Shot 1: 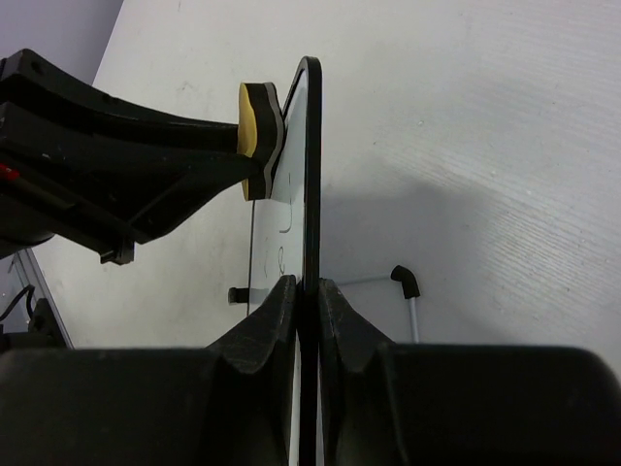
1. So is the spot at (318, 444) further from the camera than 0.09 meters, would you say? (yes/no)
yes
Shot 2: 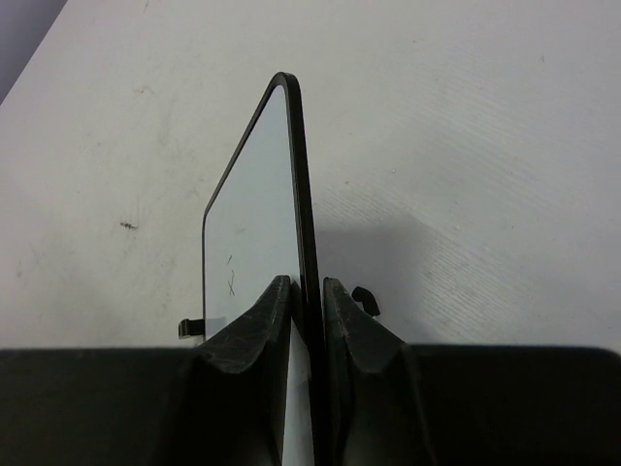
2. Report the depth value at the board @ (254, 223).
0.193 meters
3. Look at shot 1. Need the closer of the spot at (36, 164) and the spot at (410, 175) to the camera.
the spot at (36, 164)
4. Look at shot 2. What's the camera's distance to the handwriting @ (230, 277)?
0.240 meters
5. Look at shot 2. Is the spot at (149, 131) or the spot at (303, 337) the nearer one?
the spot at (303, 337)
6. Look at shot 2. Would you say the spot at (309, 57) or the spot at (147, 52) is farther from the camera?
the spot at (147, 52)
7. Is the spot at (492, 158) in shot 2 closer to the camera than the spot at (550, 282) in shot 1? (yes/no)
no
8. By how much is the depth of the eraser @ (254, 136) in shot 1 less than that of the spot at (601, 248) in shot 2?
0.034 meters
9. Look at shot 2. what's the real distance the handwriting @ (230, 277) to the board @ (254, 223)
0.061 meters
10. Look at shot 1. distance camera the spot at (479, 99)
0.253 meters
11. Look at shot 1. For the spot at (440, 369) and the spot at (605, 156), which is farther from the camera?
the spot at (605, 156)
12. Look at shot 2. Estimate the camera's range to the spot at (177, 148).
0.402 meters
